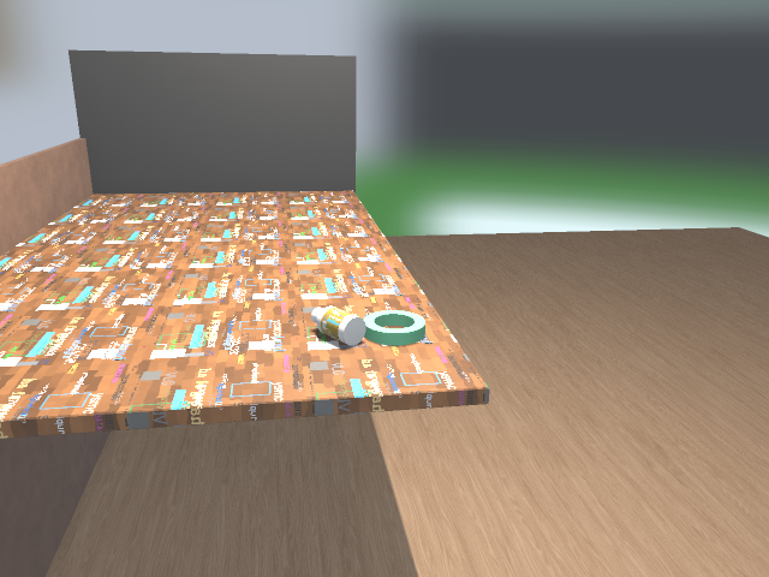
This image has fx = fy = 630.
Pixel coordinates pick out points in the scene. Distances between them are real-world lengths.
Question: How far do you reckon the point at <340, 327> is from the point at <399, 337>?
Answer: 106 mm

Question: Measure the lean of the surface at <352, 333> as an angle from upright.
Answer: 0°

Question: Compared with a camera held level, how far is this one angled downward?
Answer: 19°

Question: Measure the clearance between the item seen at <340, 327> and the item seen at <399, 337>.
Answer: 8 mm

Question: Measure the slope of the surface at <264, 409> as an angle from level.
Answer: 88°

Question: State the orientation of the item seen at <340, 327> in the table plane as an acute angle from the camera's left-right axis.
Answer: 47°

